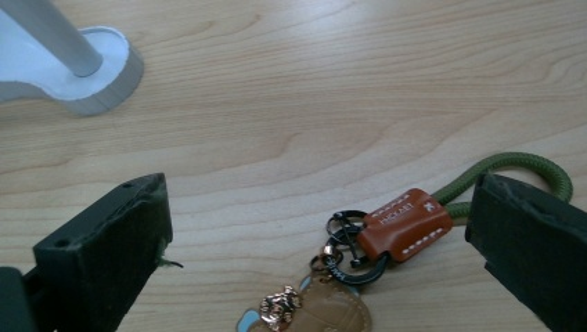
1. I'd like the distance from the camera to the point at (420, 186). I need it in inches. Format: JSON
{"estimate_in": 5.9}
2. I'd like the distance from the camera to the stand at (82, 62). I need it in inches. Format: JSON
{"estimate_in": 7.0}
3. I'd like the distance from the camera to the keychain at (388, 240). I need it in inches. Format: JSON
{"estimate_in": 5.0}
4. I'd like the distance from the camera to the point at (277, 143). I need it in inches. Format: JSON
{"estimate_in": 6.6}
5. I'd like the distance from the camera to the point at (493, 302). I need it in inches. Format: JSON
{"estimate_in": 5.1}
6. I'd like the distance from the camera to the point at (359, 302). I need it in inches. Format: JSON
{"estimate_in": 5.1}
